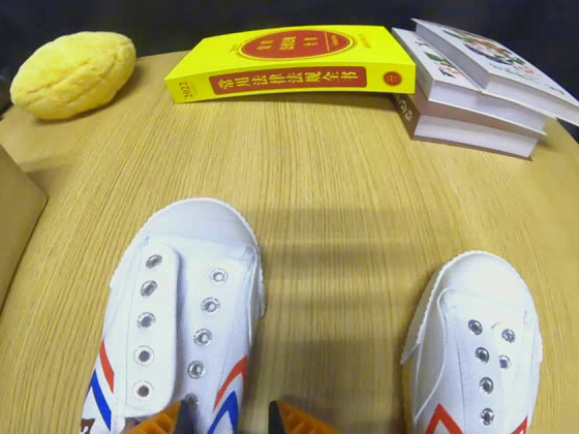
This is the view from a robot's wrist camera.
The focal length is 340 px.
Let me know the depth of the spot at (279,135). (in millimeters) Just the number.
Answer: 315
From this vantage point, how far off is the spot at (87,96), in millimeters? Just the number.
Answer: 336
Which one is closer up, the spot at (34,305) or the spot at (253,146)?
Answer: spot at (34,305)
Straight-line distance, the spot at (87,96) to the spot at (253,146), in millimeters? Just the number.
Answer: 229
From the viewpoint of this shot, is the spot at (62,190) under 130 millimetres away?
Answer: No.
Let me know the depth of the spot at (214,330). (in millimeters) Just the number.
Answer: 142
